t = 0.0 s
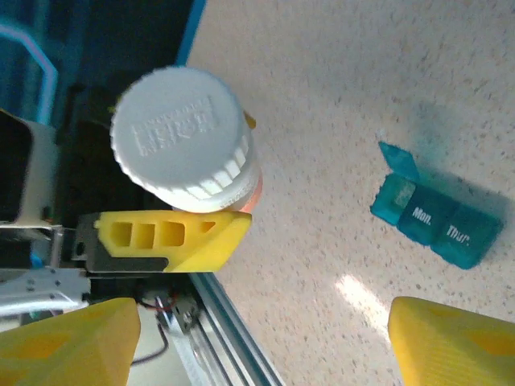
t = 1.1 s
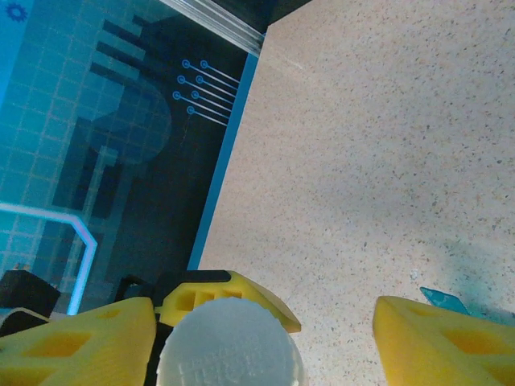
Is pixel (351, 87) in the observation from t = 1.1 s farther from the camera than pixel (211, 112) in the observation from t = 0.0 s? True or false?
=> True.
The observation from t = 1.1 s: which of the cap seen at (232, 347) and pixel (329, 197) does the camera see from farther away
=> Pixel (329, 197).
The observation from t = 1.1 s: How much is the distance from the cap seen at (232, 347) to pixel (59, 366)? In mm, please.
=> About 47 mm.
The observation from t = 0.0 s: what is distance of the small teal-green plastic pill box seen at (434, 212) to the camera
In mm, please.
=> About 228 mm.
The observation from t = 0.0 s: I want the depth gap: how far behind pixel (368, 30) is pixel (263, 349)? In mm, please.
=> About 67 mm.
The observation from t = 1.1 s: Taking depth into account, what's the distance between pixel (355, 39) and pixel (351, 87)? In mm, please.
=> About 80 mm.
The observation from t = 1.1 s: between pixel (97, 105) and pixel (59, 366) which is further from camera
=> Pixel (97, 105).
